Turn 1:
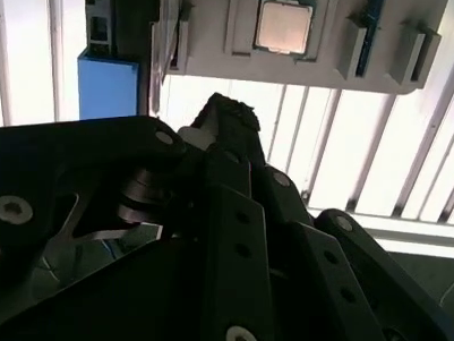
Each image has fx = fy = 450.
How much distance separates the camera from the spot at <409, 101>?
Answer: 332 millimetres
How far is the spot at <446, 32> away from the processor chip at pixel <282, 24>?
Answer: 114 millimetres
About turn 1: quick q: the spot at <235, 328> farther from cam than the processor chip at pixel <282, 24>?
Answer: No
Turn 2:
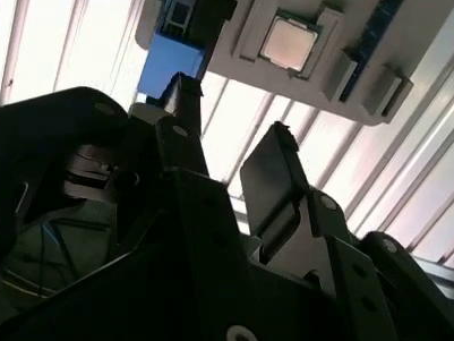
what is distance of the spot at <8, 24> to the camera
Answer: 321 millimetres
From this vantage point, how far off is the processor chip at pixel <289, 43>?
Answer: 322 millimetres
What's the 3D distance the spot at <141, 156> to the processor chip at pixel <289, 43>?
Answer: 238 millimetres
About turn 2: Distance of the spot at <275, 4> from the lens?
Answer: 308 millimetres
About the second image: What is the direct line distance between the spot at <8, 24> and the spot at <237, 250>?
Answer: 317 millimetres
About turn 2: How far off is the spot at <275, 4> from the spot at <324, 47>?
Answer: 48 millimetres
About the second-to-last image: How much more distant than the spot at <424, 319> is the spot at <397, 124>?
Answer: 246 millimetres
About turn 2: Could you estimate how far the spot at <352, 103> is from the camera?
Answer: 359 millimetres
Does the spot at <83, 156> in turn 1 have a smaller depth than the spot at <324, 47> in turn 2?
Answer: Yes
